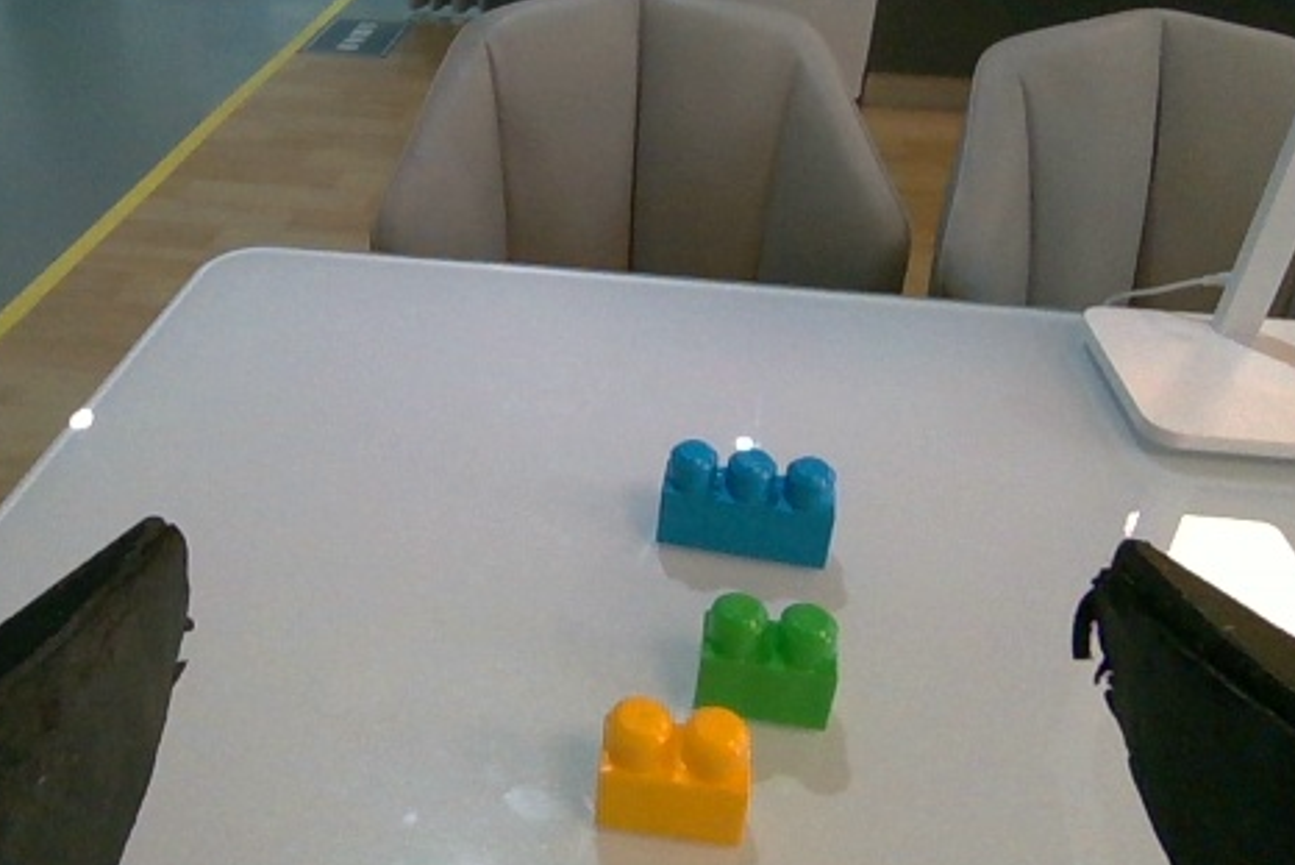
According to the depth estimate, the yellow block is 45.1 cm from the camera.
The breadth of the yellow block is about 6.1 cm.
